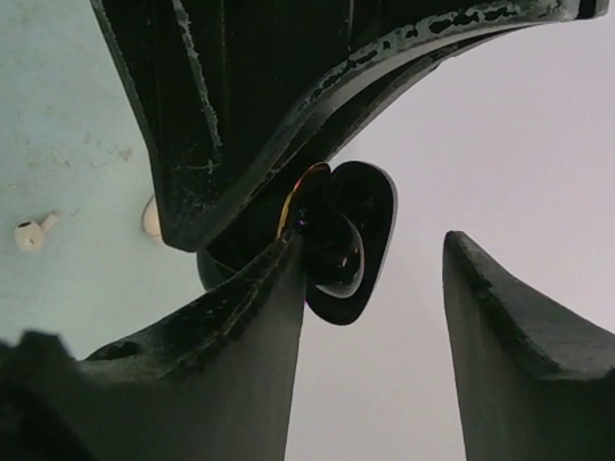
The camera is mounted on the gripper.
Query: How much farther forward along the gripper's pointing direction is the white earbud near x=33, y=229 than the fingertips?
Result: 113 mm
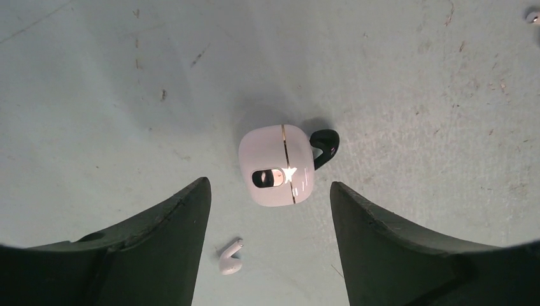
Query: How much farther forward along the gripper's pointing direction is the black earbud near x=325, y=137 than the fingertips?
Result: 34 mm
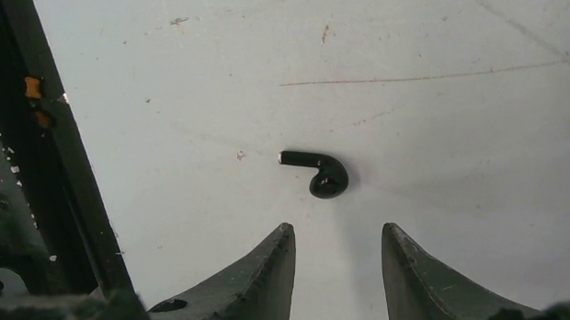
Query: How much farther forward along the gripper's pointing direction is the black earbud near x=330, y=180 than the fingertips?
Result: 29 mm
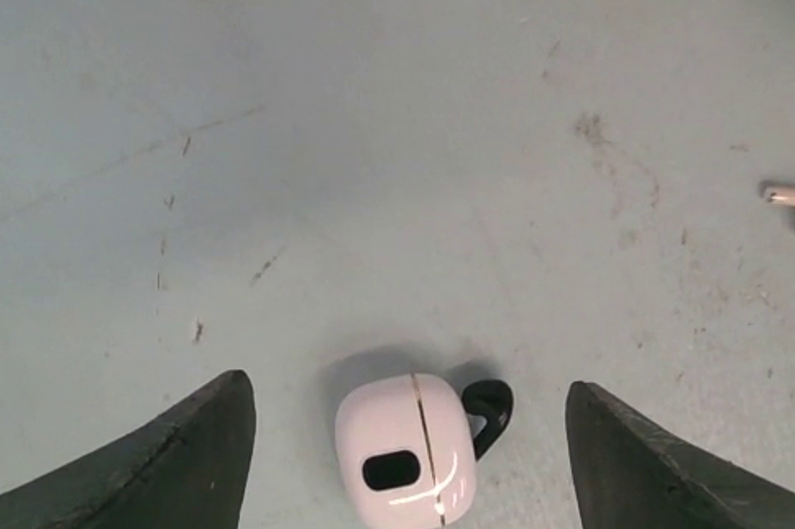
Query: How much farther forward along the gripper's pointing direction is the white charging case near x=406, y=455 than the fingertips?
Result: 28 mm
